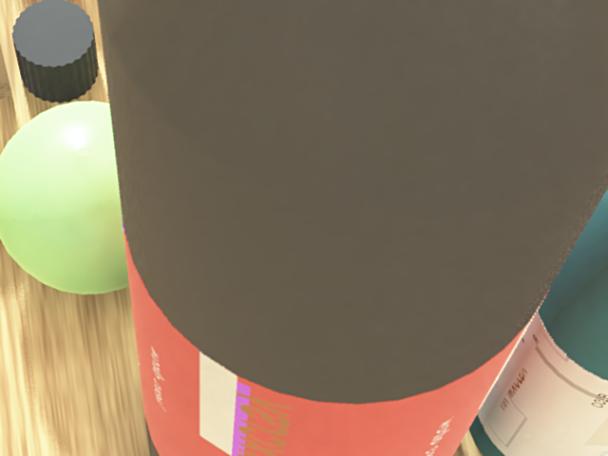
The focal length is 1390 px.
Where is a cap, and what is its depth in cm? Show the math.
Pixel: (56, 50)
Edge pixels: (16, 56), (95, 45)
Apparent size = √((95 − 16)² + (56 − 45)²) = 80 px
Actual size ≈ 2.5 cm
Depth = focal length × actual size ÷ apparent size = 1390 × 2.5 ÷ 80 = 43.4 cm
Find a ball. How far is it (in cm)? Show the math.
Pixel: (65, 200)
Edge pixels: (48, 110), (68, 291)
Apparent size = √((68 − 48)² + (291 − 110)²) = 182 px
Actual size ≈ 5.2 cm
Depth = focal length × actual size ÷ apparent size = 1390 × 5.2 ÷ 182 = 39.7 cm
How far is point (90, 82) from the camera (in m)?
0.455
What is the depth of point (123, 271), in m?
0.395
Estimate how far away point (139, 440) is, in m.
0.409
